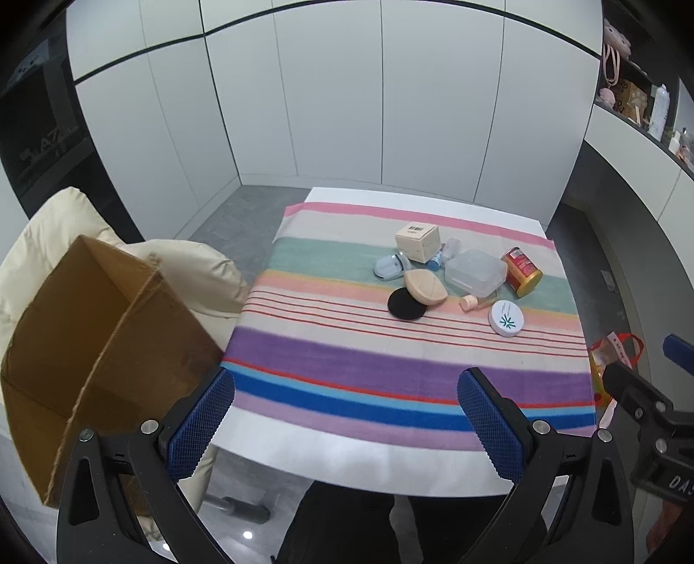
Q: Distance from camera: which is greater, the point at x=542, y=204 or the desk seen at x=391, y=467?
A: The point at x=542, y=204
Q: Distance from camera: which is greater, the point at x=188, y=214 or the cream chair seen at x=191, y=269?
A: The point at x=188, y=214
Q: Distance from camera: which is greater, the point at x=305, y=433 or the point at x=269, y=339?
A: The point at x=269, y=339
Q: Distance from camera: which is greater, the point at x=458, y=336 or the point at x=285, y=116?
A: The point at x=285, y=116
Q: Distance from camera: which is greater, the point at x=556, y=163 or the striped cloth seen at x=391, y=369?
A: The point at x=556, y=163
